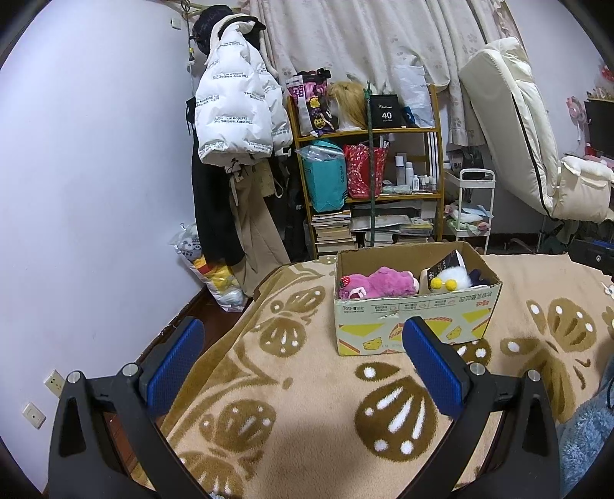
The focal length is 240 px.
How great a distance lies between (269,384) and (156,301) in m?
0.893

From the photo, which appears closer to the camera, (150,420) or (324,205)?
(150,420)

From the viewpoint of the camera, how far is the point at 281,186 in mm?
1206

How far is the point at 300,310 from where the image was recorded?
46.7cm

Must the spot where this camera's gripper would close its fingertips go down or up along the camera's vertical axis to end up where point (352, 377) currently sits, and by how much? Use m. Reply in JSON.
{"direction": "down", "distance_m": 0.146}

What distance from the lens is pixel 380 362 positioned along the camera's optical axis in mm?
308

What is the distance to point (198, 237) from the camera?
100.3cm

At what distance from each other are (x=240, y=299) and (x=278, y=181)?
64.2 centimetres

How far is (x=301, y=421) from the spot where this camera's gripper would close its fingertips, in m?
0.220

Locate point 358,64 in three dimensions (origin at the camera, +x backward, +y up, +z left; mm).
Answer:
(-951, 992, -293)

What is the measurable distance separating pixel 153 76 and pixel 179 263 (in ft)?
3.333

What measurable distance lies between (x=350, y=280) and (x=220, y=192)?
801 mm

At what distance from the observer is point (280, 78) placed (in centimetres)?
102.9

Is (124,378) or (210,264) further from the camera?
(210,264)

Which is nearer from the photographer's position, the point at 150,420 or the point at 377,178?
the point at 150,420

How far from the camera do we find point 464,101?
865 mm

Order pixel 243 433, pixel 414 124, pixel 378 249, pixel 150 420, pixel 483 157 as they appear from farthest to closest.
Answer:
pixel 483 157 > pixel 414 124 > pixel 378 249 > pixel 243 433 > pixel 150 420

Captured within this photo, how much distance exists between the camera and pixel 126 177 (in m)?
0.774

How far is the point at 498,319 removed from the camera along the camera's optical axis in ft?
1.016

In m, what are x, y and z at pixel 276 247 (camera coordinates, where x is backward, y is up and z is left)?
(-1.168, 0.012, 0.136)

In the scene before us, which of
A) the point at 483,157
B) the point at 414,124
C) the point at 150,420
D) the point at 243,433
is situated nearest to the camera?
the point at 150,420

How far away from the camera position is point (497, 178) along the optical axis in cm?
105.8

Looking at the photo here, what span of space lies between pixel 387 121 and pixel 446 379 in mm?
1113

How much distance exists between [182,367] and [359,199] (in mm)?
1095

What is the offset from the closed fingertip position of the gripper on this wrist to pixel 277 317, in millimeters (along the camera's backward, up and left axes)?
(-323, -98, 52)

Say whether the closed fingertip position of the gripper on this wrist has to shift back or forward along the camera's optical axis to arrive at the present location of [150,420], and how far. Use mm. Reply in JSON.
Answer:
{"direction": "back", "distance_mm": 88}

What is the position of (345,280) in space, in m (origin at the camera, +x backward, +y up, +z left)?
(-0.334, -0.044, -0.060)
